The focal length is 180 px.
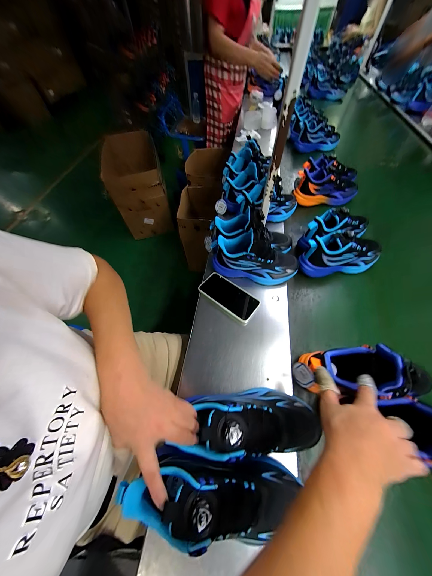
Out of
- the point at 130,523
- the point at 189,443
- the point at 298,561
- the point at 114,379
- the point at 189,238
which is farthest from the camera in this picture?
the point at 189,238

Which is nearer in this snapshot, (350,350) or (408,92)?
(350,350)

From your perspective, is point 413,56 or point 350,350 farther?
point 413,56

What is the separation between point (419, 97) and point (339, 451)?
194.3 cm

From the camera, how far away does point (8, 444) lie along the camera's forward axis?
136 mm

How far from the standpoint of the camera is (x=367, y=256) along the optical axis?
1.712 feet

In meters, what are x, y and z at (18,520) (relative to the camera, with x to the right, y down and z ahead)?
(-0.136, 0.159, 0.125)

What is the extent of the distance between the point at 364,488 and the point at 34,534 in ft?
0.873

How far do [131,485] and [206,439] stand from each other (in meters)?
0.106

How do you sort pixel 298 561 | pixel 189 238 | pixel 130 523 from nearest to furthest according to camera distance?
1. pixel 298 561
2. pixel 130 523
3. pixel 189 238

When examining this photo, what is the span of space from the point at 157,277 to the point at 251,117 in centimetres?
128.9

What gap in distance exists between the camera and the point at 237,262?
475 mm

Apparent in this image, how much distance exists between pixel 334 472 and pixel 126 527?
14.75 inches

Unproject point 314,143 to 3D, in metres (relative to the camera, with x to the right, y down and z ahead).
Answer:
(0.495, -0.726, 0.916)

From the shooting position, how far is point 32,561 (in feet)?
0.428

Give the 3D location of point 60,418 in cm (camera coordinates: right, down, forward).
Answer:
(-14.9, 12.6, 17.6)

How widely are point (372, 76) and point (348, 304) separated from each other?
2.347 meters

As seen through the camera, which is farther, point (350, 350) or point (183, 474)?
point (350, 350)

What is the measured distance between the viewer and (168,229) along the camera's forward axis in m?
1.620

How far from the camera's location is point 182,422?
0.814 ft

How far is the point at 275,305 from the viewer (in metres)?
0.490

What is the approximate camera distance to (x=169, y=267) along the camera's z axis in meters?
1.619

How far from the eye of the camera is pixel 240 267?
0.489 meters
